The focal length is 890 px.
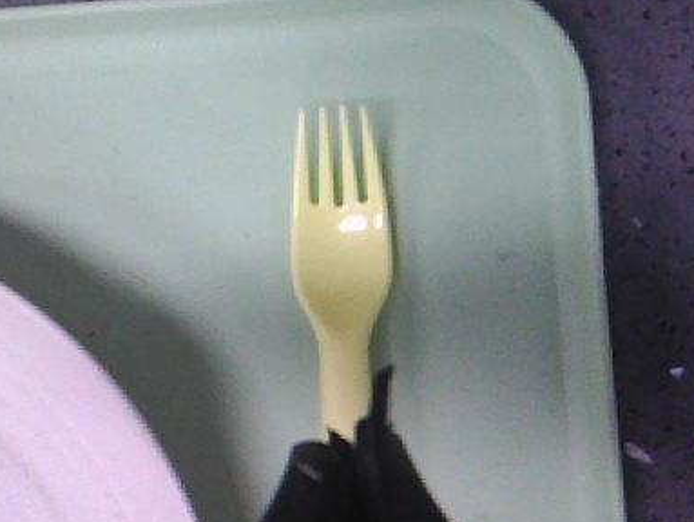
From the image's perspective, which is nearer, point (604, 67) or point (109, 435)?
point (109, 435)

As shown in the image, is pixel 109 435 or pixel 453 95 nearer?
pixel 109 435

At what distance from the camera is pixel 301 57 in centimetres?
22.9

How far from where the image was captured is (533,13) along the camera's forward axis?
0.721ft

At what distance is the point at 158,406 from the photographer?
22.5 centimetres

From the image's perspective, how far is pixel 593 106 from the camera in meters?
0.230

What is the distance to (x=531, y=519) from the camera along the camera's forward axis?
22.1 centimetres

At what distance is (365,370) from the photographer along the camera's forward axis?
22.0 cm

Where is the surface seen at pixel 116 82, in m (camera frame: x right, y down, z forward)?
(-0.059, -0.046, 0.230)

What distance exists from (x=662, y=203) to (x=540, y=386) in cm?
5.6

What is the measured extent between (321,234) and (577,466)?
0.085 meters

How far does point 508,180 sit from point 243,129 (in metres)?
0.069

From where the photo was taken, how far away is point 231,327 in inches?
8.89

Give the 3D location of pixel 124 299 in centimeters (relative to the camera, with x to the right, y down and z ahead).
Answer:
(-5.7, 1.0, 22.7)

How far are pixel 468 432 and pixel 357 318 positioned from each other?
4.0 cm

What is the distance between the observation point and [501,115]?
0.227 m

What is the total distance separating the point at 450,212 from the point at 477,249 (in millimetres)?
11

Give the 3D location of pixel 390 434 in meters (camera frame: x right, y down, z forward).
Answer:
(0.011, 0.043, 0.224)

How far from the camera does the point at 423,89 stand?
0.228 metres
